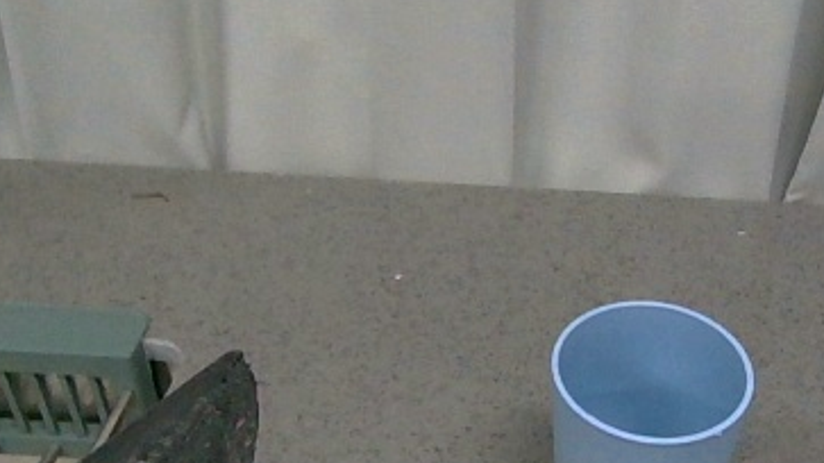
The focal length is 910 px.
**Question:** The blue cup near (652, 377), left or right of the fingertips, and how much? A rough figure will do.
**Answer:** right by 0.04 metres

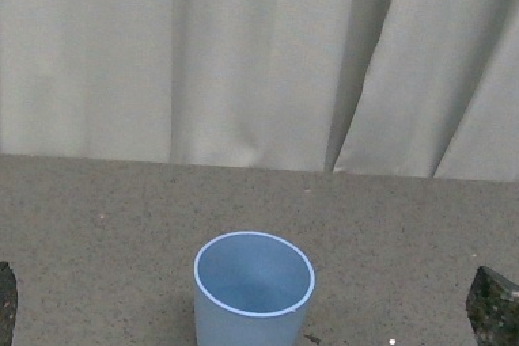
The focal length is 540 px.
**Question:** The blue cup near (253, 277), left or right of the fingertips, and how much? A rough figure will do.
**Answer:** right by 0.04 metres

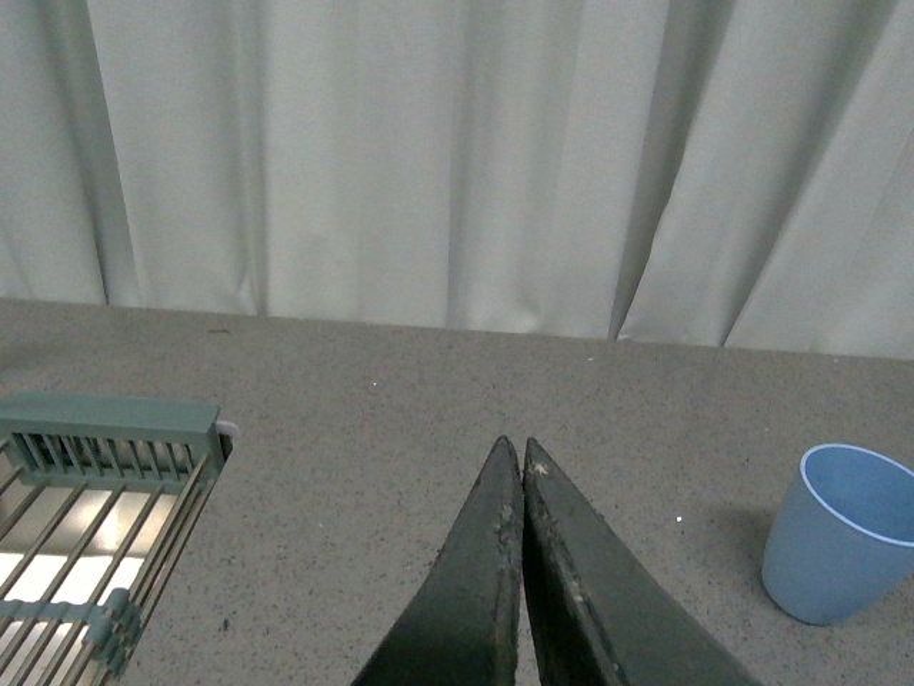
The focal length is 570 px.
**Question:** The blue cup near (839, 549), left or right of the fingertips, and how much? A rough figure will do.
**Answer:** right by 0.21 metres

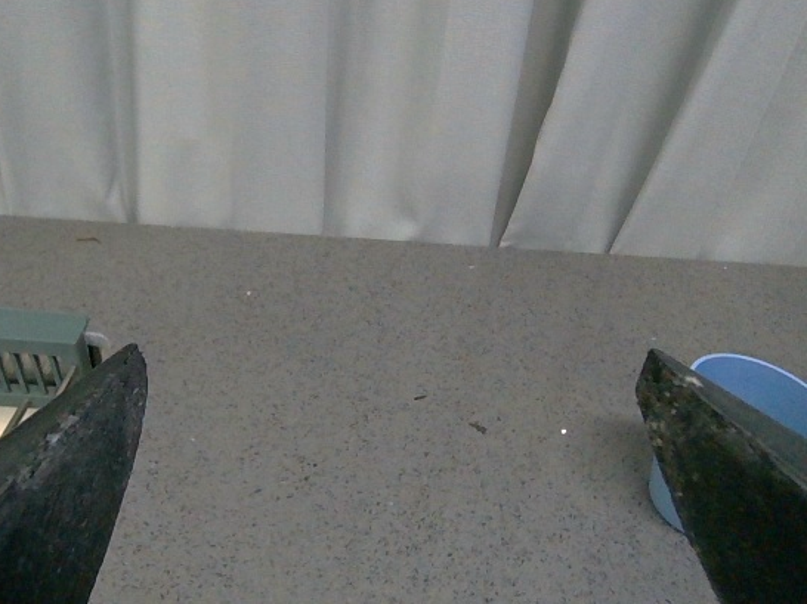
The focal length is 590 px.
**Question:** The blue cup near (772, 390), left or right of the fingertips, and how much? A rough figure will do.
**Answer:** right by 0.27 metres

